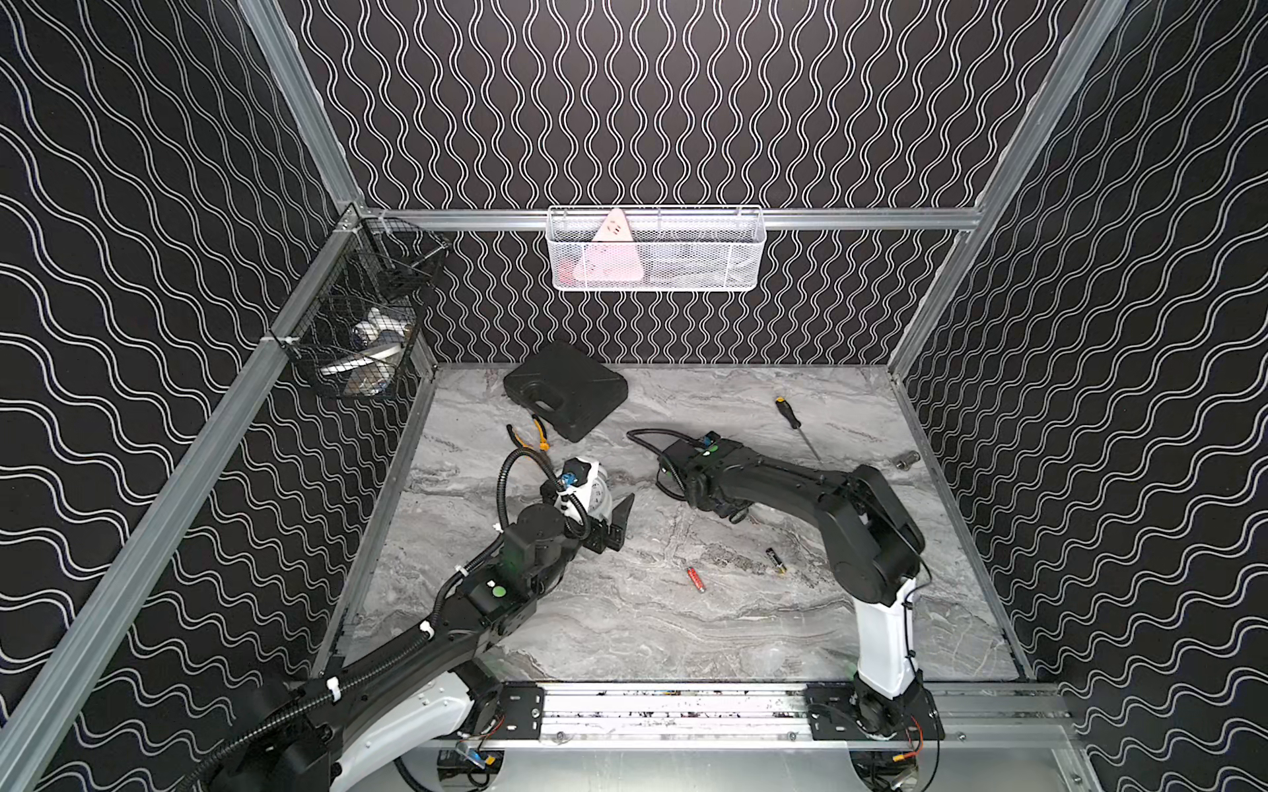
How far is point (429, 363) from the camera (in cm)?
123.7
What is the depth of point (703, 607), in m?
0.869
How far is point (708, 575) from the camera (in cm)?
90.1
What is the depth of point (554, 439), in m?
1.087
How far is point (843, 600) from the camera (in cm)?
87.4
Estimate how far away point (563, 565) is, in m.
0.663
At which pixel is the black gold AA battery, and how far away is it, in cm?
(780, 567), 90.1 cm
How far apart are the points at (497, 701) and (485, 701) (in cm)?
2.0
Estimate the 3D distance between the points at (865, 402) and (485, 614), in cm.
97.1
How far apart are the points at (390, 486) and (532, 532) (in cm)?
63.9
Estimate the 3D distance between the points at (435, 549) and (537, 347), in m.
0.537
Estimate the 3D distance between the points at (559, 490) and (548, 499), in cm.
8.3
